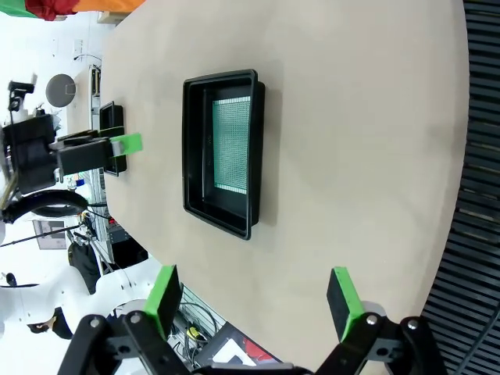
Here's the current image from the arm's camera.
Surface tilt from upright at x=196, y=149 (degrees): 10°
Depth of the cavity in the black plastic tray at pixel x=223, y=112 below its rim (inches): 1.2in
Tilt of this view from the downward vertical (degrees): 48°
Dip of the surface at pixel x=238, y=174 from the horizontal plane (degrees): 3°
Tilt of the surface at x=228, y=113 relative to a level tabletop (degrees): 1°
